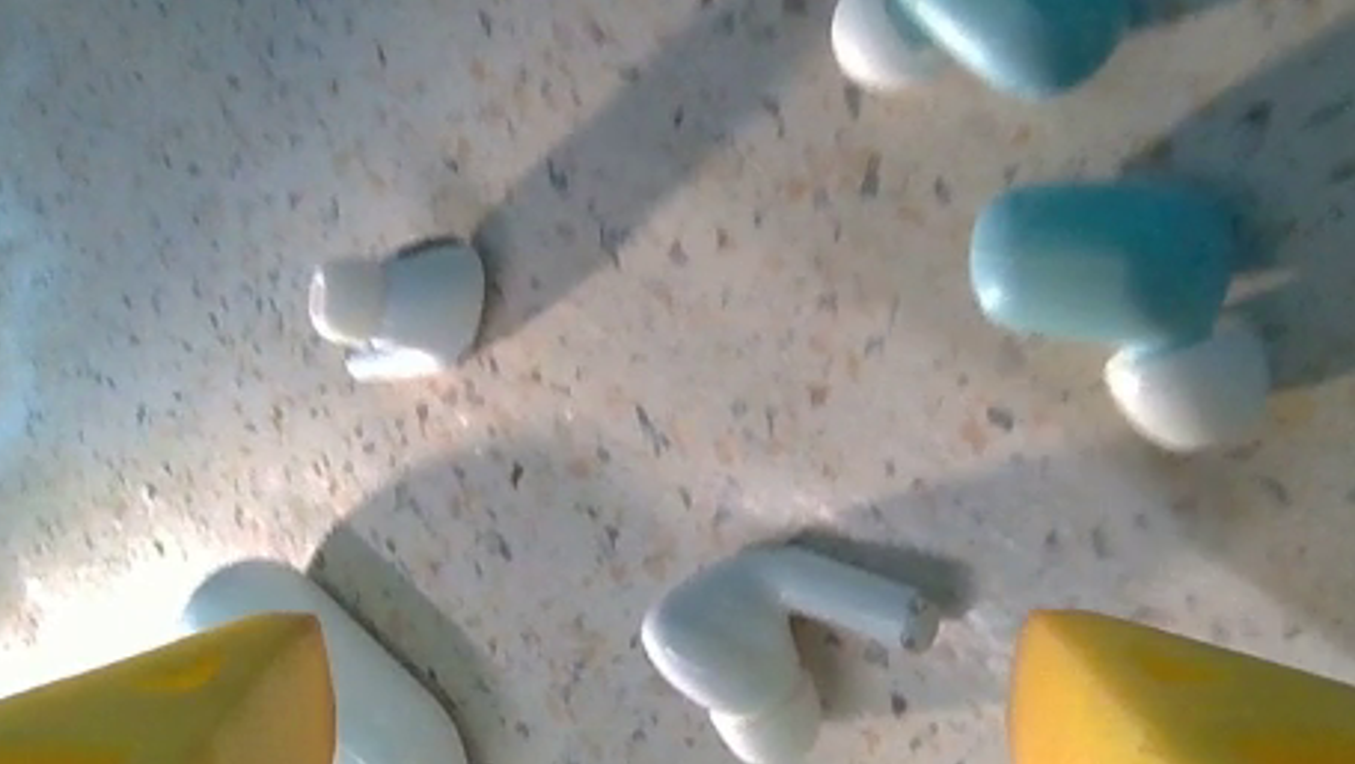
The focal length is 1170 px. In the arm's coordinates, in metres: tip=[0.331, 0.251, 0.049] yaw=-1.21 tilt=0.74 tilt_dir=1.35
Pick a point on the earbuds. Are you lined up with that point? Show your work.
Earbuds: pixel (768, 631)
Spot straight below the gripper: (896, 539)
Error right in the picture ≈ -0.011 m
Error up in the picture ≈ -0.011 m
Picture right, in the arm's axes = (cos(yaw), sin(yaw)) = (cos(-1.21), sin(-1.21)) = (0.353, -0.936)
Picture up, in the arm's axes = (-sin(yaw), cos(yaw)) = (0.936, 0.353)
Move = error right · picture right + error up · picture up = -0.011 · (0.353, -0.936) + (-0.011) · (0.936, 0.353) = (-0.014, 0.006) m
New position = tip + move = (0.331, 0.251) + (-0.014, 0.006) = (0.317, 0.257) m
Distance to move = √((-0.014)² + 0.006²) = 0.015 m
Lined up (within 0.02 m)? 0.015 < 0.02, so yes
